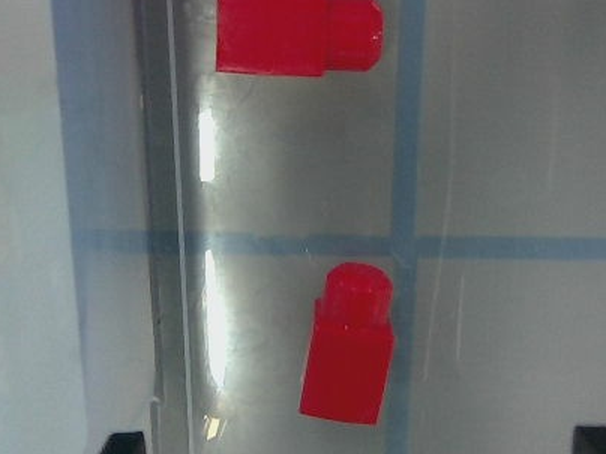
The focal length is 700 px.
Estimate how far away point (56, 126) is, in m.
0.205
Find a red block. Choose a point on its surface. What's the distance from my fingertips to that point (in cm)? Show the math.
Where the fingertips would meet: pixel (355, 443), depth ≈ 16.0 cm
Red block: pixel (351, 342), depth ≈ 25.7 cm
Ahead = object depth − fingertip depth = 25.7 − 16.0 = 9.7 cm
Right of the fingertips ≈ 0.6 cm
Down from the fingertips ≈ -0.3 cm
Total distance = √(ahead² + right² + down²) = √(9.7² + 0.6² + (-0.3)²) = 9.7 cm
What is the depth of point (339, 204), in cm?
28.2
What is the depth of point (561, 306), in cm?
29.1
